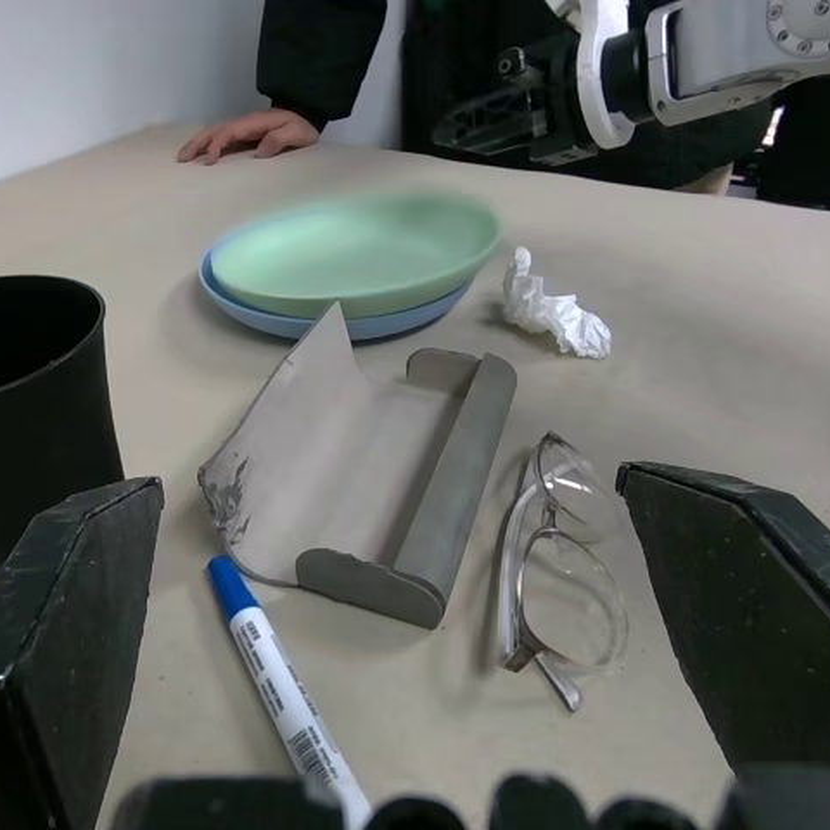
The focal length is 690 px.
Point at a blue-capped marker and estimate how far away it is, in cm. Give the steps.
Position in the image: (317, 759)
Edges: (265, 705), (303, 685)
Apparent size = sqrt((303 - 265)**2 + (705 - 685)**2) = 43 px
Physical size ~ 1.4 cm
Depth = focal length * physical size / apparent size = 690 * 1.4 / 43 = 22.5 cm
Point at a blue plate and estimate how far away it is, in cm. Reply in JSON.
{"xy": [275, 324], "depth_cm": 40.5}
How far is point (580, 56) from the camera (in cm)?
35.5
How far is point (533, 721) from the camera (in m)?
0.22
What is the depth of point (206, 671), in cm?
24.1
